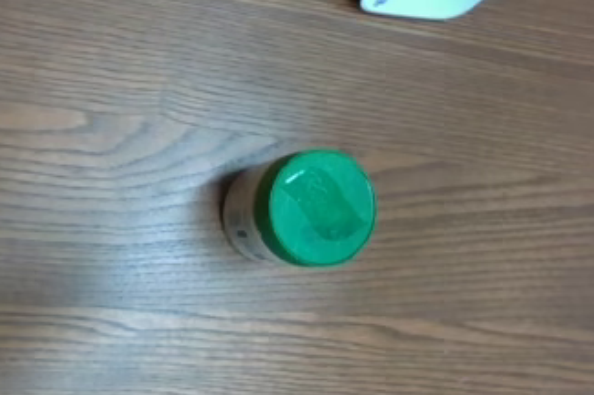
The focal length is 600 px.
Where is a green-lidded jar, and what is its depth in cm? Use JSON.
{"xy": [302, 200], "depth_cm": 32.2}
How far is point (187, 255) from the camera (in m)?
0.392
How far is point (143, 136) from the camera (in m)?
0.384
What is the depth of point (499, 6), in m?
0.463
